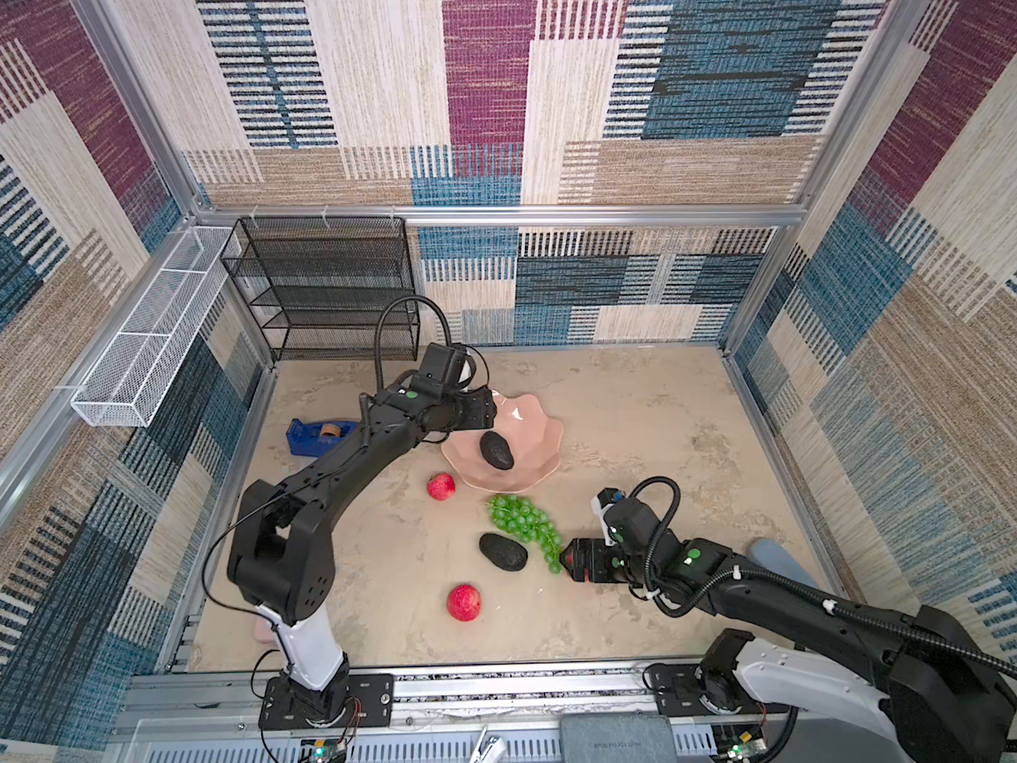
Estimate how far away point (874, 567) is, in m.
0.83
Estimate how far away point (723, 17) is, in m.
0.73
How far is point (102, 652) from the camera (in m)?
0.72
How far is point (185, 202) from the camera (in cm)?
91.7
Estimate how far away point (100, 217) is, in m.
0.73
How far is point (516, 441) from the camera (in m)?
1.05
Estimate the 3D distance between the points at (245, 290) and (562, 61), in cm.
81.2
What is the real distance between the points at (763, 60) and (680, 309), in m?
0.53
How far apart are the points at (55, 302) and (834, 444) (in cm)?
128.8
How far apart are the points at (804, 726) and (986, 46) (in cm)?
97.1
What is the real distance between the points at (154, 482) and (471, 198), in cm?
78.3
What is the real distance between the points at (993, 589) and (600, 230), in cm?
83.5
